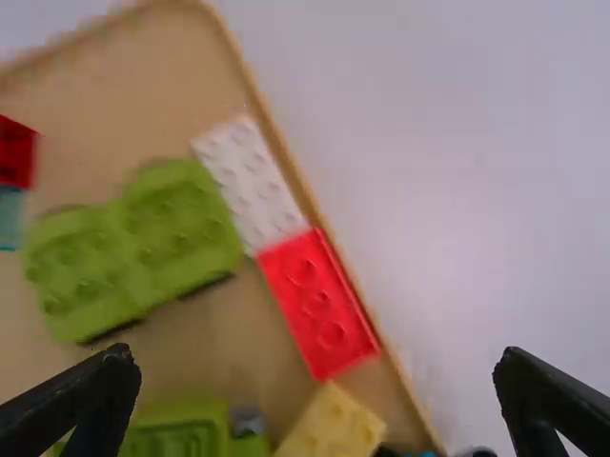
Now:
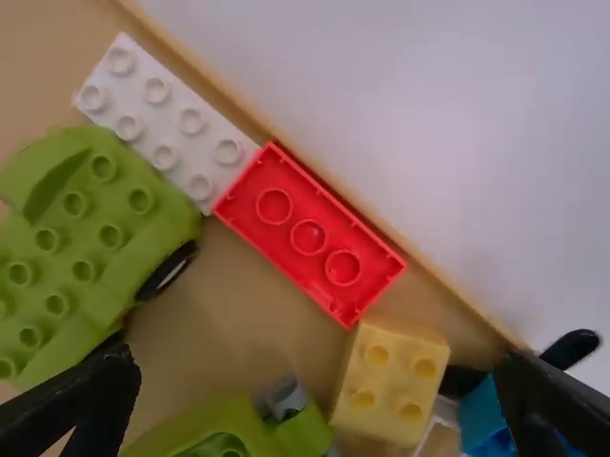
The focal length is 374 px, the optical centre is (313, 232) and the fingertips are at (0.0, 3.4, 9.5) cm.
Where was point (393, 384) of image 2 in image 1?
[336, 439]
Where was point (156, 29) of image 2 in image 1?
[275, 125]
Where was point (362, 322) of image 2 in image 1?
[330, 382]
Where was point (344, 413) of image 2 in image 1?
[289, 448]
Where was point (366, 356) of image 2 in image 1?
[323, 409]
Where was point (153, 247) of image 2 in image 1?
[205, 263]
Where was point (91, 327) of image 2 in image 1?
[128, 303]
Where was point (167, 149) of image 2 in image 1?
[243, 201]
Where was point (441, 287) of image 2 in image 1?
[398, 380]
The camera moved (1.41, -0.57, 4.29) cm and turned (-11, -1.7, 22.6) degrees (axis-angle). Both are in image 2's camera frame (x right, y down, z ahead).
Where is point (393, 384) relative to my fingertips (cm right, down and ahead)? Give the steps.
Same point in image 1: (336, 439)
Lens distortion: small
Without the rotation = (336, 439) rotated by (11, 1.7, -22.6) degrees = (404, 331)
Parallax in y = 331 − 384 = -53 px
Pixels from centre = 331 − 232 = 99 px
Depth = (focal length × move down − pixels from centre × move ahead) / parallax = (374 × (-0.57) − 99 × 4.29) / (-53) = (-213.18 − 424.71) / (-53) = -637.89 / (-53) = 12.0 cm
Right of the camera = (x − centre x) × depth / focal length = (393 − 313) × 12.0 / 374 = 2.6 cm
Down from the camera = (y − centre y) × depth / focal length = (384 − 232) × 12.0 / 374 = 4.9 cm
Offset = (right, down, depth) − fingertips = (2.6, 4.9, 12.0) − (0.0, 3.4, 9.5) = (2.6, 1.5, 2.5) cm
Between the fingers? no
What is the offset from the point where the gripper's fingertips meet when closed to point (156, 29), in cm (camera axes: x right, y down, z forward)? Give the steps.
Same point in image 1: (275, 125)
Lens distortion: small
Without the rotation = (275, 125) rotated by (11, 1.7, -22.6) degrees = (228, 67)
Parallax in x = 228 − 156 = 72 px
Pixels from centre = 228 − 313 = -85 px
Depth = (focal length × move right − pixels from centre × move ahead) / parallax = (374 × 1.41 − (-85) × 4.29) / 72 = (527.34 − (-364.65)) / 72 = 891.99 / 72 = 12.4 cm
Right of the camera = (x − centre x) × depth / focal length = (156 − 313) × 12.4 / 374 = -5.2 cm
Down from the camera = (y − centre y) × depth / focal length = (29 − 232) × 12.4 / 374 = -6.7 cm
Offset = (right, down, depth) − fingertips = (-5.2, -6.7, 12.4) − (0.0, 3.4, 9.5) = (-5.2, -10.1, 2.9) cm
Between the fingers? no
